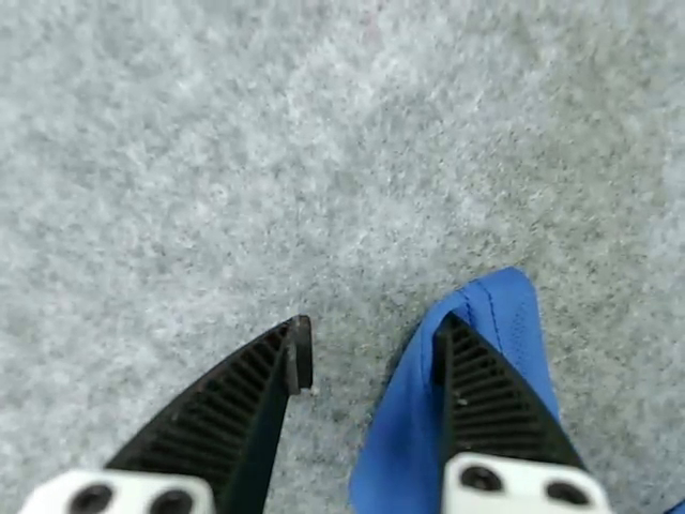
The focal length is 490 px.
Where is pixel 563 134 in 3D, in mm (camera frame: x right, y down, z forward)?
(64, -32, 133)

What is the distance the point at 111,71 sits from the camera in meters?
0.12

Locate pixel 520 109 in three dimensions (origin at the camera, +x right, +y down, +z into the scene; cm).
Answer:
(5.1, -3.8, 13.1)

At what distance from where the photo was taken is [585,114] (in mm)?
133

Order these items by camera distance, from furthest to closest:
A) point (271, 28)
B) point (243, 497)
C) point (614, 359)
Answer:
point (614, 359) > point (271, 28) > point (243, 497)

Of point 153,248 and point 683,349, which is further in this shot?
point 683,349

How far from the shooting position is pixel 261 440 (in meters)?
0.10

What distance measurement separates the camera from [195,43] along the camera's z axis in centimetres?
11.8

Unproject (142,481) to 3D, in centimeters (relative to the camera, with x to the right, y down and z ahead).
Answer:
(-2.8, 3.5, 7.4)

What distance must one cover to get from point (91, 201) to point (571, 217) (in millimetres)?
129

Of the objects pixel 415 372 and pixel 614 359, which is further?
pixel 614 359

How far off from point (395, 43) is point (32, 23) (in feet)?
0.28

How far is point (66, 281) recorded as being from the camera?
0.409 feet

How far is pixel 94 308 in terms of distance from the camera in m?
0.13

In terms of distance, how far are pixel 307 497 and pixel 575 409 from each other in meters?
0.09

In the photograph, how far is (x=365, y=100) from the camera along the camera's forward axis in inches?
4.92

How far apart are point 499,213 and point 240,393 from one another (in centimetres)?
8.5

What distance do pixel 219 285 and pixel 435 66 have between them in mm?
80

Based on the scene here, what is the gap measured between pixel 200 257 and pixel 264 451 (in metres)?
0.05

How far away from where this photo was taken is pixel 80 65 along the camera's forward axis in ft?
0.38

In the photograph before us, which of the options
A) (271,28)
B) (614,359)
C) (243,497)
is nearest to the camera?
(243,497)

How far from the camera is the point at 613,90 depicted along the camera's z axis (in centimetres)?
13.3

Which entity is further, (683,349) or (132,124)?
(683,349)
